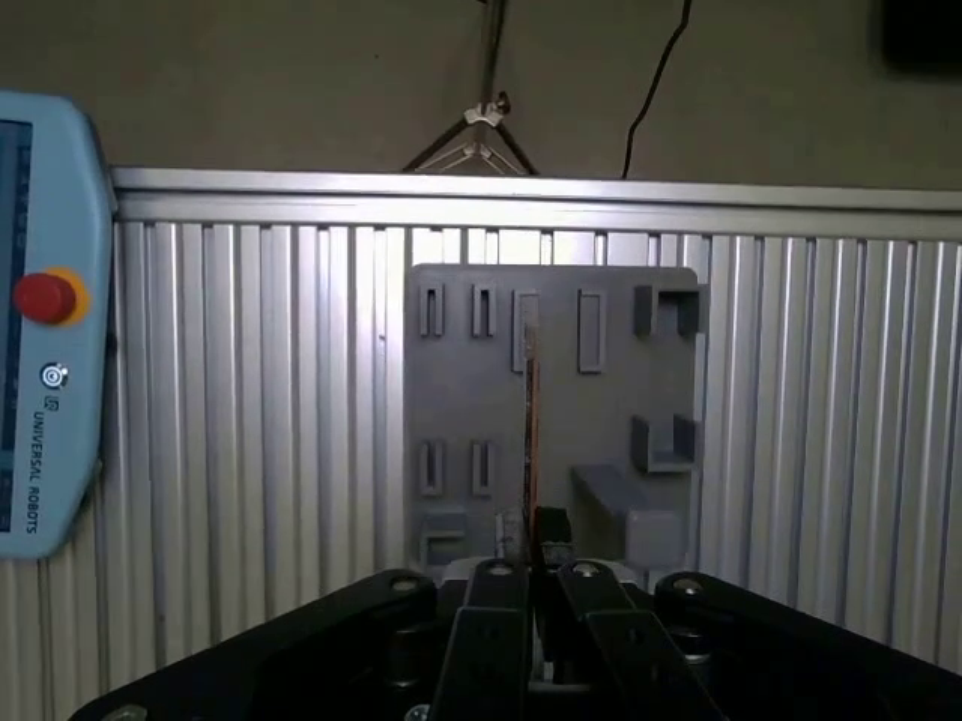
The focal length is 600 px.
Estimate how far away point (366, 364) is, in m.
0.425
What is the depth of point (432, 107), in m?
1.159
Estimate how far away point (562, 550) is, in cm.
13.7
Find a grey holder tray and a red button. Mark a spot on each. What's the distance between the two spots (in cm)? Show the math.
Grey holder tray: at (495, 391), depth ~ 42.3 cm
Red button: at (42, 296), depth ~ 35.0 cm
Difference across the image ~ 27.7 cm
Depth difference = 42.3 - 35.0 = 7.3 cm
Straight-line distance = sqrt(difference across the image**2 + depth difference**2) = sqrt(27.7**2 + 7.3**2) = 28.6 cm
